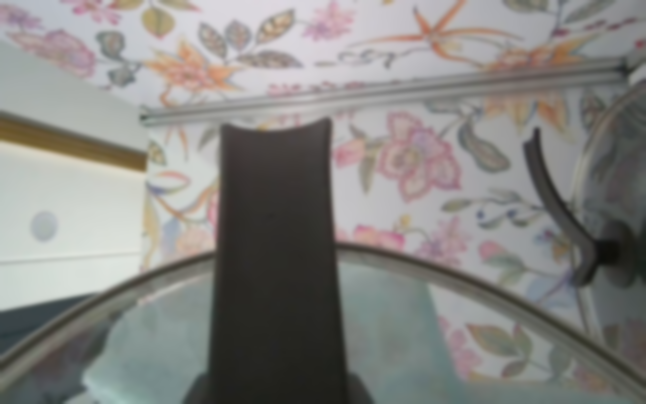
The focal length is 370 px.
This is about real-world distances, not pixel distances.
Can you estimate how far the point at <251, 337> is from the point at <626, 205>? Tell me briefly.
Approximately 49.2 centimeters.
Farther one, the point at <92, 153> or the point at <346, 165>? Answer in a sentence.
I'd go with the point at <92, 153>.
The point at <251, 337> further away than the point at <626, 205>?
No
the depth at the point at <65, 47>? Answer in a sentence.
It's roughly 56.8 centimeters from the lens.
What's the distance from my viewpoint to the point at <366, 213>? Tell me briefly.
Roughly 75.4 centimeters from the viewpoint.
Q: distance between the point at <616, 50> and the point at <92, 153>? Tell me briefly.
Just about 209.3 centimeters.
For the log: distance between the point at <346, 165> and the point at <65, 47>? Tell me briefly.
approx 55.0 centimeters
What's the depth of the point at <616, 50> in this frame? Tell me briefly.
61.6 centimeters.
